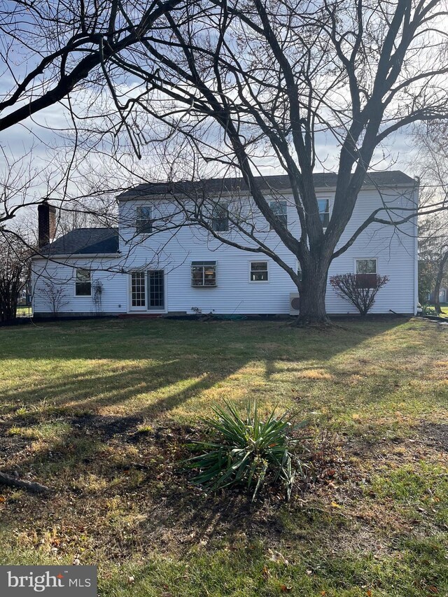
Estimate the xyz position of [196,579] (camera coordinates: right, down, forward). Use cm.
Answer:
(-14, 143, 223)

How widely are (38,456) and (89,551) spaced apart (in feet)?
5.19

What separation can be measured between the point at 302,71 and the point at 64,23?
8.16 ft

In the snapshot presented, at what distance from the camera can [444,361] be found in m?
8.56

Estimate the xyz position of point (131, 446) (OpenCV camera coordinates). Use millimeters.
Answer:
(-853, 1365, 4020)

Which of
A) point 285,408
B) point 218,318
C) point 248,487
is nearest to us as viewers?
point 248,487

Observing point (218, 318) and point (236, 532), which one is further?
point (218, 318)

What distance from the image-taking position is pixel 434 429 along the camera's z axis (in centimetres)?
443

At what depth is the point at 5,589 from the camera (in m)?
2.22

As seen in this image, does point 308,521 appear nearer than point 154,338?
Yes

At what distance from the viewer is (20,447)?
13.2ft

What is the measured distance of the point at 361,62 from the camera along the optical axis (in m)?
7.83

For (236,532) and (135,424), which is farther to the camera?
(135,424)

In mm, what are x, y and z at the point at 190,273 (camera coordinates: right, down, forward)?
(-1596, -1210, 20969)

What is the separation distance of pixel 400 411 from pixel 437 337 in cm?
869

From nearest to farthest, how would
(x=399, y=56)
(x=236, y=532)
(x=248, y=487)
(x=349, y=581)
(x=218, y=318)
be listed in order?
(x=349, y=581), (x=236, y=532), (x=248, y=487), (x=399, y=56), (x=218, y=318)

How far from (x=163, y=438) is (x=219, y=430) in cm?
78

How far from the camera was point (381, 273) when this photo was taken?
1978cm

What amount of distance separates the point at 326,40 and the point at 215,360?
6014 millimetres

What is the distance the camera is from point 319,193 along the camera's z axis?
64.4 feet

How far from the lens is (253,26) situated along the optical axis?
5.10 meters

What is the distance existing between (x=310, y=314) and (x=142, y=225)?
8.93 meters

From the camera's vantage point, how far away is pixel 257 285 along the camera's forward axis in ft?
67.2
